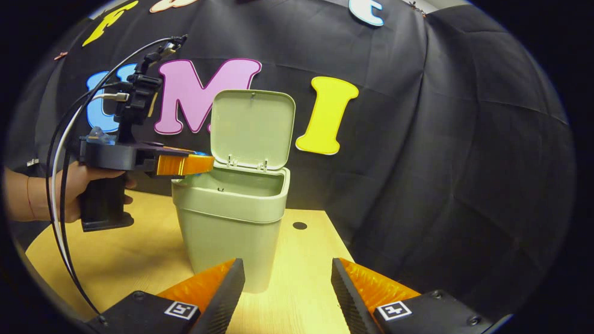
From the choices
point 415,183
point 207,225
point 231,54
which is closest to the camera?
point 207,225

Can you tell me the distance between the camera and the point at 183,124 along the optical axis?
55.5 centimetres

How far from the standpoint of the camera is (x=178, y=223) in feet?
1.829

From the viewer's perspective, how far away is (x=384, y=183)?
29.22 inches

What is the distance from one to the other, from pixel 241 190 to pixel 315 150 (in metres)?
0.308

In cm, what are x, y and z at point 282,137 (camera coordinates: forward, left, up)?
(43.4, 3.2, 7.6)

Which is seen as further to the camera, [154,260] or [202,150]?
[202,150]

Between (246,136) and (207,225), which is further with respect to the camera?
(246,136)

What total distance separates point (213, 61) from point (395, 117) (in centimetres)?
66.9

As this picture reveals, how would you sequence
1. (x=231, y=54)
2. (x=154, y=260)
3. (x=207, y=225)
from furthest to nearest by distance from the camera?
1. (x=231, y=54)
2. (x=154, y=260)
3. (x=207, y=225)

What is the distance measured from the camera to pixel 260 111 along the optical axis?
413mm

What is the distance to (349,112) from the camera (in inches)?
24.48

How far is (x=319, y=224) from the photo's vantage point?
2.376 ft

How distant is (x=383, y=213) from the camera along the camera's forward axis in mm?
738

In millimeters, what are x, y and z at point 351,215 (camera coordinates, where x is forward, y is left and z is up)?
(832, -249, -245)

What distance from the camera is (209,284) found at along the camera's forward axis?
89 mm

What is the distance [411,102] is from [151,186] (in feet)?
3.781

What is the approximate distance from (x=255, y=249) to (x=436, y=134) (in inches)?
27.45

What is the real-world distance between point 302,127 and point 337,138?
0.131m

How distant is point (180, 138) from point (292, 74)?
445 mm

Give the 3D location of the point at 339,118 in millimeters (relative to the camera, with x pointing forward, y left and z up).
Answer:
(625, -142, 187)

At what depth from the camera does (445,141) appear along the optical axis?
20.80 inches

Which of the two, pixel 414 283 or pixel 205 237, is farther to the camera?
pixel 414 283
